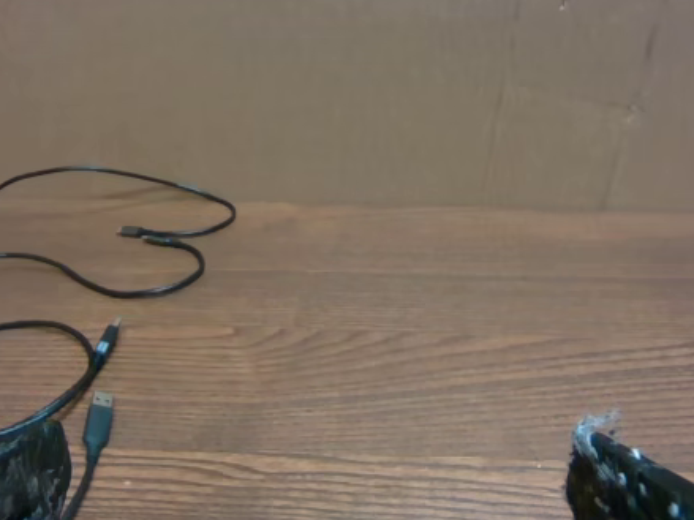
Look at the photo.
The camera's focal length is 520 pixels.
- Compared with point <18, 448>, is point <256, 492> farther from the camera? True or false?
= True.
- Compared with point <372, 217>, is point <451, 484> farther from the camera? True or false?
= False.
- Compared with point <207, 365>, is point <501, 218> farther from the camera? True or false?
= True.
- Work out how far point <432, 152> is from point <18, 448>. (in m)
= 0.564
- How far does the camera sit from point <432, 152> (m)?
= 0.599
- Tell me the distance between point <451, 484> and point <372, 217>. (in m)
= 0.355
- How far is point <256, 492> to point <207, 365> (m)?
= 0.112
